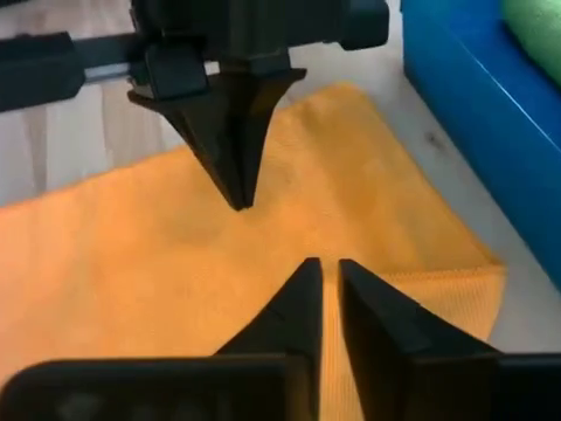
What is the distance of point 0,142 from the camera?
0.310 meters

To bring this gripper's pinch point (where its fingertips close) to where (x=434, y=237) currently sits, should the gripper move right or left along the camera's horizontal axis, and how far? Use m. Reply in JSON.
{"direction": "right", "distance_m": 0.072}

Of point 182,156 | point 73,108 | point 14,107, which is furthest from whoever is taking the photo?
point 73,108

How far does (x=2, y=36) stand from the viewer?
0.402m

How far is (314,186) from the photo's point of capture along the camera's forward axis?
0.804 feet

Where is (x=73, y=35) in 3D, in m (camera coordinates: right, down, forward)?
(-0.205, -0.173, 0.386)

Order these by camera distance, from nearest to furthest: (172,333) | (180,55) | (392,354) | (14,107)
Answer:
(392,354), (14,107), (180,55), (172,333)

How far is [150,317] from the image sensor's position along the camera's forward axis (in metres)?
0.210

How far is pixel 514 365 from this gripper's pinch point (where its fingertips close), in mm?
74

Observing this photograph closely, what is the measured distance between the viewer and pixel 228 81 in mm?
188

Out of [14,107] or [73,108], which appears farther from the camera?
[73,108]

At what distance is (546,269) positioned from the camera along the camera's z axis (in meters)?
0.191

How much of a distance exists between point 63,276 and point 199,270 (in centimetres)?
8.3

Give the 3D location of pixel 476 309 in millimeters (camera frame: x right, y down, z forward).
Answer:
(99, 50, 186)

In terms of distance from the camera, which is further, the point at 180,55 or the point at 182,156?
the point at 182,156

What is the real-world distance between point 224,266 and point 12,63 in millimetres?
136

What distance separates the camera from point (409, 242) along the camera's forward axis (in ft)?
0.702

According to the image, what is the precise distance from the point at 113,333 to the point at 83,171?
12.9cm

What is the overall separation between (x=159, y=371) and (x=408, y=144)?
0.811 feet

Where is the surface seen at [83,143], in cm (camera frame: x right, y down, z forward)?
(-14.9, -5.1, 29.6)

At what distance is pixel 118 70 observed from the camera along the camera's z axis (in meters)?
0.157

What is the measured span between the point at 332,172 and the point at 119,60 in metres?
0.141

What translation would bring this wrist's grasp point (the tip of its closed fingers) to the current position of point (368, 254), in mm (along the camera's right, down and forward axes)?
(33, 6, 105)

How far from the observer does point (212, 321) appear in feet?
0.671

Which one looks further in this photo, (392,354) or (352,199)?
(352,199)

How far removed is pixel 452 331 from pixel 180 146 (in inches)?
9.77

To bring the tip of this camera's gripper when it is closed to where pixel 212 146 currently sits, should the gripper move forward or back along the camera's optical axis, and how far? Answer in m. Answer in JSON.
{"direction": "forward", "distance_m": 0.076}
